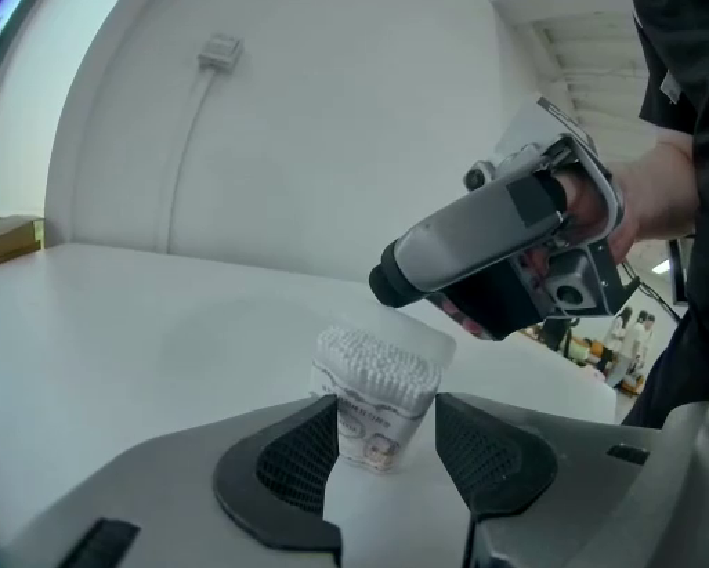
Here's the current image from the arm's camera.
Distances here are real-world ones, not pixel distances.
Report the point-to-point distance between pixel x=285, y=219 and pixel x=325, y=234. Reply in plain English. Around 0.118 m.
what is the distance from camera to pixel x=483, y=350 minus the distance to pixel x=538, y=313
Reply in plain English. That's about 0.247 m.
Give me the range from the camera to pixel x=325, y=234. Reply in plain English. 0.592 m or so.
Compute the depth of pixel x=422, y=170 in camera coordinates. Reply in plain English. 0.653 m, roughly.
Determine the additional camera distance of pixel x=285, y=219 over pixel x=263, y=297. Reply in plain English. by 0.173 m
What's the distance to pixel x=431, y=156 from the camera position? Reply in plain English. It's roughly 0.651 m from the lens.
